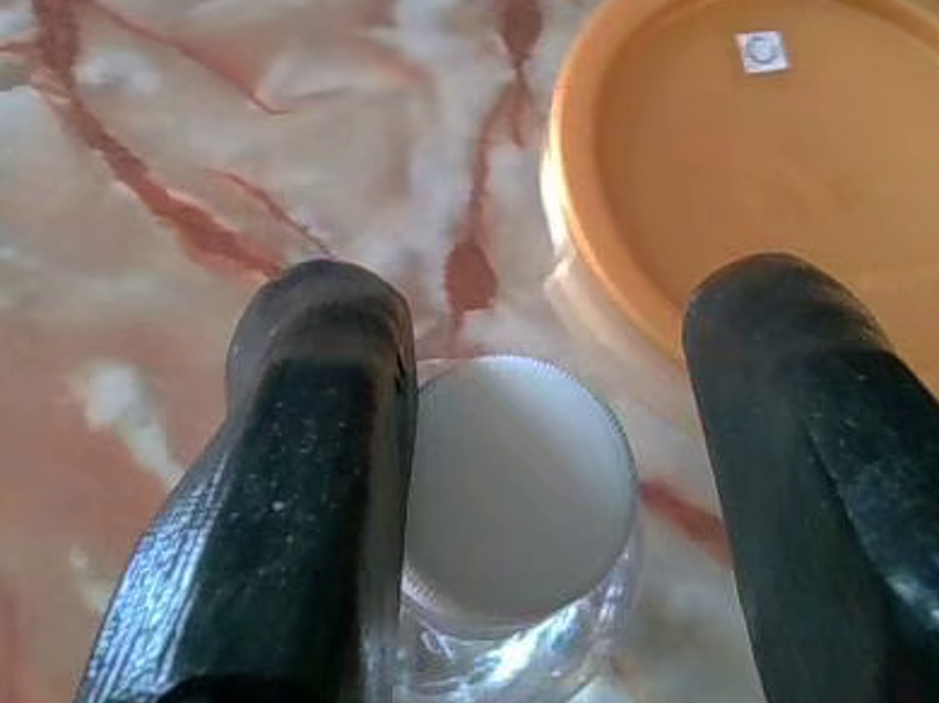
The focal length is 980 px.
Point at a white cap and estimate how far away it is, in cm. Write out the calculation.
Position in the image: (518, 526)
Endpoints: (510, 626), (536, 360)
Apparent size = sqrt((536 - 510)**2 + (626 - 360)**2) = 267 px
Physical size ~ 2.7 cm
Distance from the camera = focal length * physical size / apparent size = 980 * 2.7 / 267 = 9.9 cm
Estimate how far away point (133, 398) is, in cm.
24.7
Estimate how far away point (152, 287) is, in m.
0.260
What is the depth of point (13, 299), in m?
0.255
